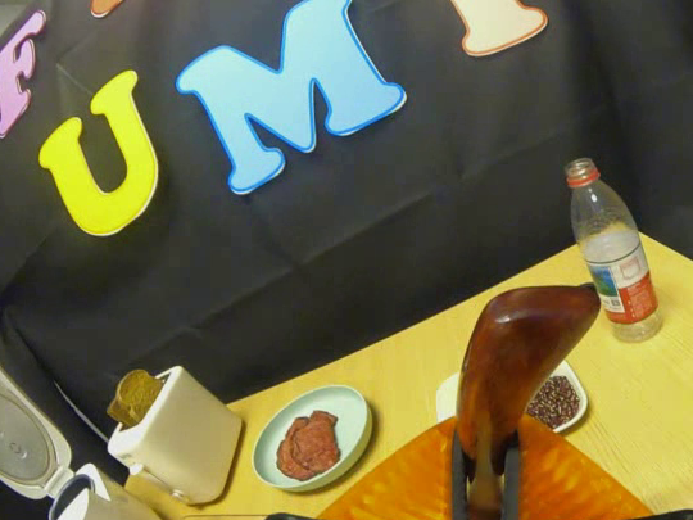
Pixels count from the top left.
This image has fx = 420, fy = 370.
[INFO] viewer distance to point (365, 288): 762 mm
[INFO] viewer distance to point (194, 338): 863 mm
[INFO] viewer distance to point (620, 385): 309 mm
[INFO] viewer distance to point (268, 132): 700 mm
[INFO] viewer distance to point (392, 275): 744 mm
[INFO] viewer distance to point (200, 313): 840 mm
